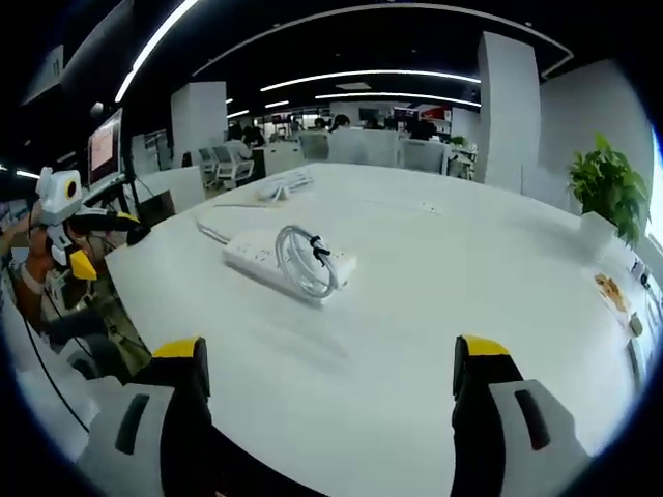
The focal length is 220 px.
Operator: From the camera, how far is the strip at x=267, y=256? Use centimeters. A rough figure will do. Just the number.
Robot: 30
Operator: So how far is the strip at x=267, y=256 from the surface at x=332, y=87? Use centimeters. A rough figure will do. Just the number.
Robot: 558
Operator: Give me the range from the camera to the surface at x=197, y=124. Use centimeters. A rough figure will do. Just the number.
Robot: 332
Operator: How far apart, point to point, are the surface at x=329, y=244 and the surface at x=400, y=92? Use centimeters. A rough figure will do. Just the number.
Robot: 539
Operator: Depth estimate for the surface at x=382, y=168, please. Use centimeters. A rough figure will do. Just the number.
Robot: 104
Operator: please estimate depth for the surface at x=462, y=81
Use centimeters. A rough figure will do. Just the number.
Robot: 309
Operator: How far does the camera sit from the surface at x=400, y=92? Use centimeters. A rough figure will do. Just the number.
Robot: 402
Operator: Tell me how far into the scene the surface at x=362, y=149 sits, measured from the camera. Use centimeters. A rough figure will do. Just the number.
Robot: 124
